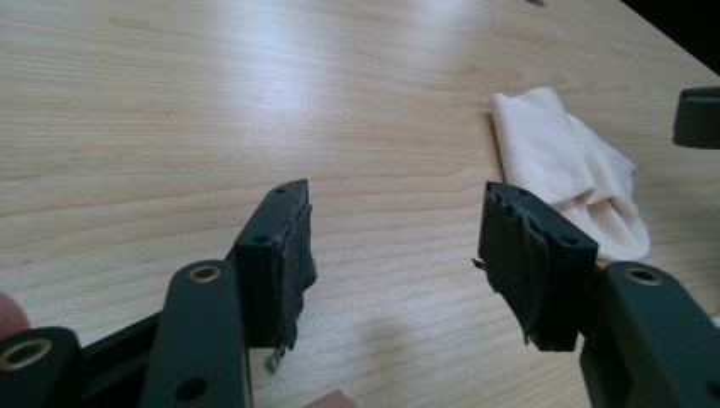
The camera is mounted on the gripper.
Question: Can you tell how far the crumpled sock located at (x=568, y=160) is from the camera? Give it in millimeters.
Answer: The crumpled sock located at (x=568, y=160) sits about 189 millimeters away.

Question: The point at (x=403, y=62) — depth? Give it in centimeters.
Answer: Estimated at 22.8 centimeters.

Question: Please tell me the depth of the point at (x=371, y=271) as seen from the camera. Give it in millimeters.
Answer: 130 millimeters, roughly.

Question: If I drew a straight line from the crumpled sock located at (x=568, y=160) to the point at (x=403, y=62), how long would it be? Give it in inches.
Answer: It's about 4.4 inches.

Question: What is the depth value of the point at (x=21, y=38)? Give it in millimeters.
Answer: Approximately 143 millimeters.

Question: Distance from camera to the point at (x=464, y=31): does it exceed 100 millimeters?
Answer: Yes.

